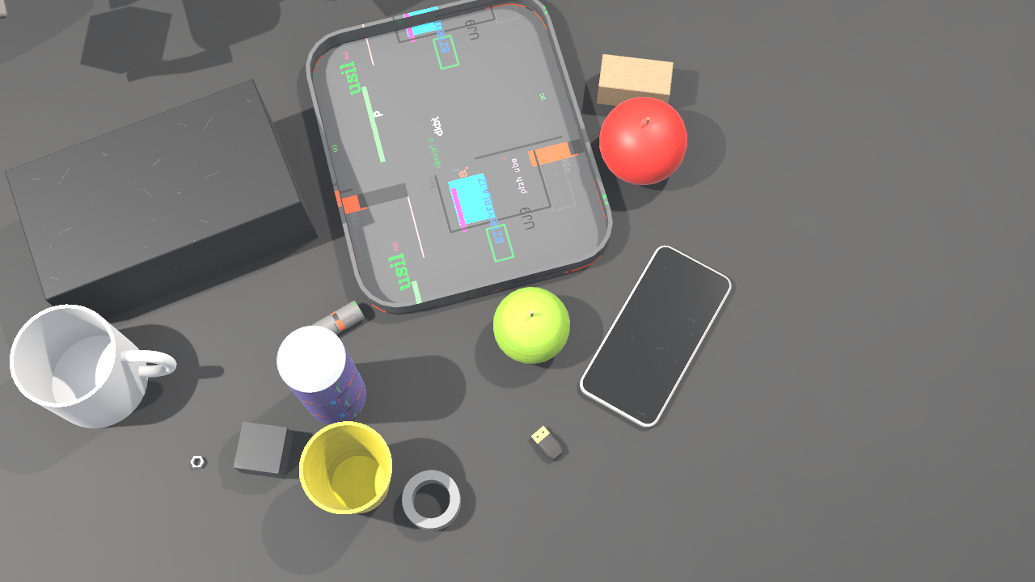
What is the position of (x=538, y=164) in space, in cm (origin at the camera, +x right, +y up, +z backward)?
(1.9, 11.6, -112.6)

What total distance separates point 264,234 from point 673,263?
1.178 feet

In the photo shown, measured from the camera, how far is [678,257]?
1.092 metres

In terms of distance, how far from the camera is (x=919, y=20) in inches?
46.10

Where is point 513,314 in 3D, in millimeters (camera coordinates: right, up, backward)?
(-3, -20, -1025)

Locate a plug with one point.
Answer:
(547, 444)

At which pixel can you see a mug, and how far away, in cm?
[78, 363], 107.2 cm

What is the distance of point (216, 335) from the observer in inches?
42.61

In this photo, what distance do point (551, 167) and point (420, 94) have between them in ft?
0.471

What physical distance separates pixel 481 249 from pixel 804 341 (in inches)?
11.69

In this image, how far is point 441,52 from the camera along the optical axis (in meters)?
1.161

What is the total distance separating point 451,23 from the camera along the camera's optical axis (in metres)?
1.170

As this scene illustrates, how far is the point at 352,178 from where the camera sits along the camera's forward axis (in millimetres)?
1123

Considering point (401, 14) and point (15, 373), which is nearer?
point (15, 373)

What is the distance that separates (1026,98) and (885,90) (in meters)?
0.131

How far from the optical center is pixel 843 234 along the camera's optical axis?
110.6 centimetres

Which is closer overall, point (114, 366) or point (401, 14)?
point (114, 366)

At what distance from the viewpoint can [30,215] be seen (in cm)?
102.3
